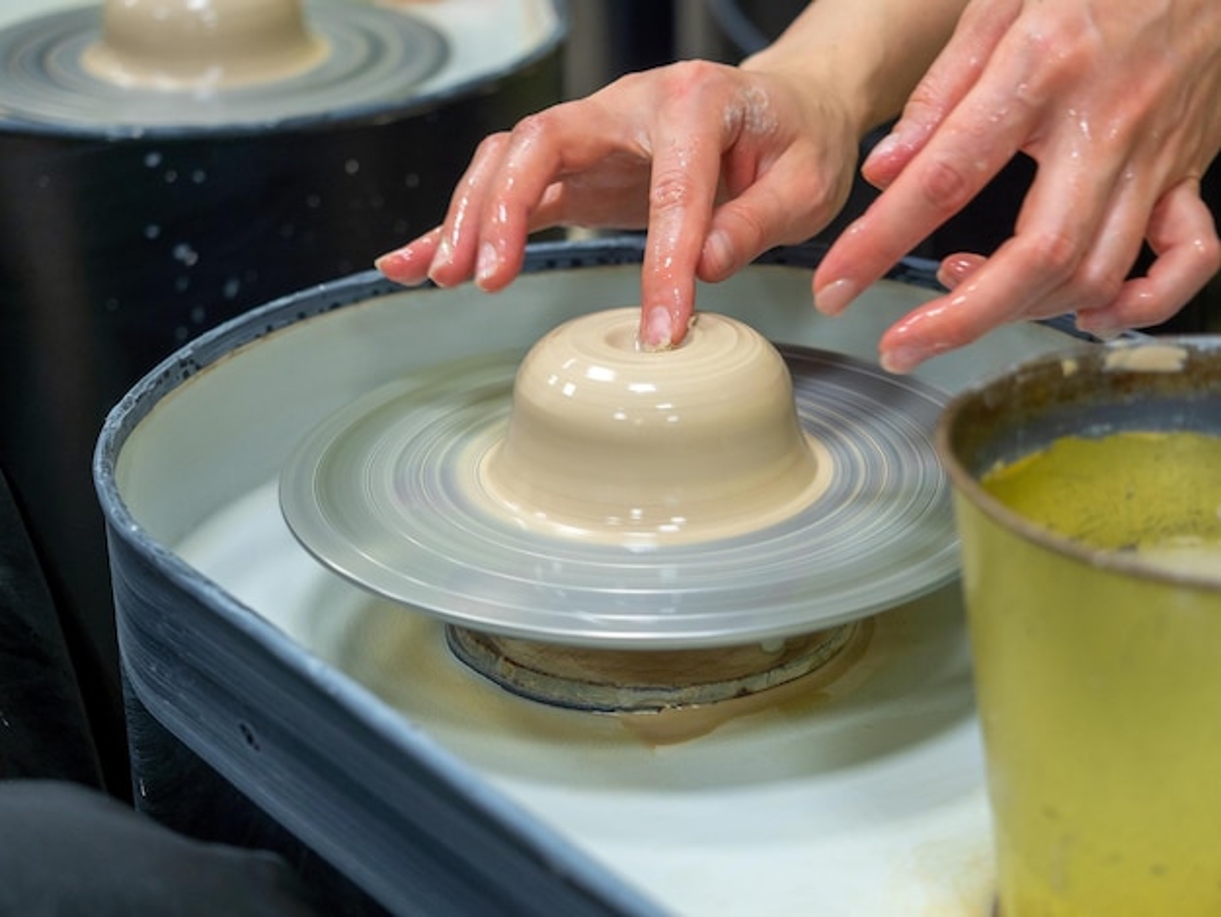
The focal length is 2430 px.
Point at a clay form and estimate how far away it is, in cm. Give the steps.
Pixel: (652, 434)
Opposite edges: (488, 457), (804, 434)
Size in pixels = √((804 - 488)² + (457 - 434)²) = 317 px
True size ≈ 12.2 cm
Distance = focal length × true size / size in pixels = 2430 × 12.2 / 317 = 93.5 cm
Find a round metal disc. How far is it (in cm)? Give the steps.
Pixel: (625, 594)
Opposite edges: (285, 512), (952, 523)
Size in pixels = √((952 - 285)² + (523 - 512)²) = 667 px
True size ≈ 25.3 cm
Distance = focal length × true size / size in pixels = 2430 × 25.3 / 667 = 92.2 cm
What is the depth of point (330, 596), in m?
0.984
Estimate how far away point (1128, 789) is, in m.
0.714
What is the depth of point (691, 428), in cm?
92.4
